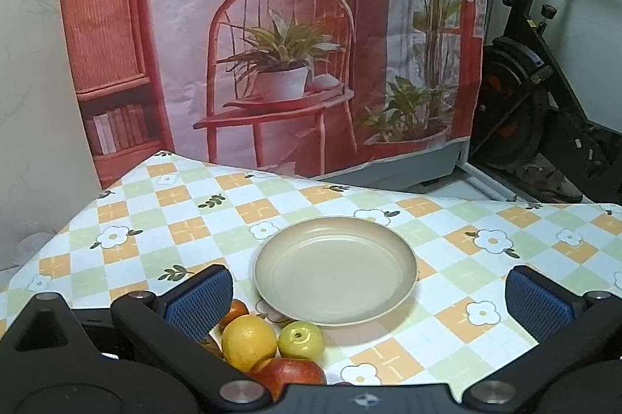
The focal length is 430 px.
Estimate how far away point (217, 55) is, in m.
0.974
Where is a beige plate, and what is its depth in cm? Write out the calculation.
Location: (323, 270)
Endpoints: (254, 271), (417, 271)
Apparent span = 417 - 254 = 163 px
True span ≈ 19.7 cm
Depth = focal length * true span / apparent span = 430 * 19.7 / 163 = 52.0 cm
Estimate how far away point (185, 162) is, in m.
0.782
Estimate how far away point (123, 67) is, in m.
0.853
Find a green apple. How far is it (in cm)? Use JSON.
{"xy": [300, 340], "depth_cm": 38.4}
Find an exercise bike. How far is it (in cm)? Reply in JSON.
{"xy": [530, 113], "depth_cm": 141.6}
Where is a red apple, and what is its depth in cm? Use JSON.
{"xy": [278, 371], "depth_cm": 33.0}
